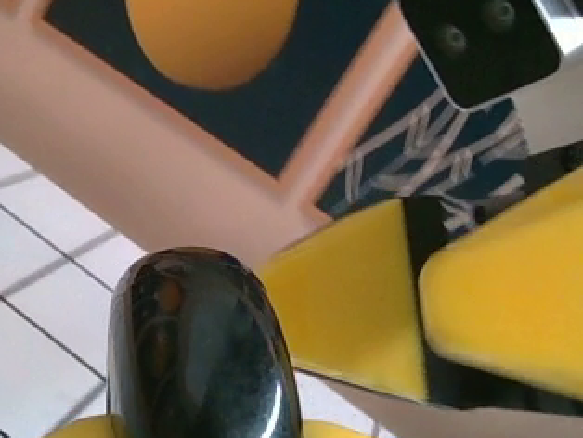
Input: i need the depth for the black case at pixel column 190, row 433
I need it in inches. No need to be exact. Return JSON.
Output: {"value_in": 3}
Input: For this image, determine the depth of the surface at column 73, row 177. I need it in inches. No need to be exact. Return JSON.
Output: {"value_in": 31}
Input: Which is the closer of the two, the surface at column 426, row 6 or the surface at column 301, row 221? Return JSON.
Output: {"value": "surface at column 426, row 6"}
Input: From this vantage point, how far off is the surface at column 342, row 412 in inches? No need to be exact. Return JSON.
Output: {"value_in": 26}
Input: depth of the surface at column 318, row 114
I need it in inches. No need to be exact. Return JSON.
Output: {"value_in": 28}
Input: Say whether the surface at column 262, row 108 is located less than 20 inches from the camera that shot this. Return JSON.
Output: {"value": false}
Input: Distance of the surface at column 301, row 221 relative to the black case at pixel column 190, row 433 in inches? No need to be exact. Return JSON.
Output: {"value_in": 26}
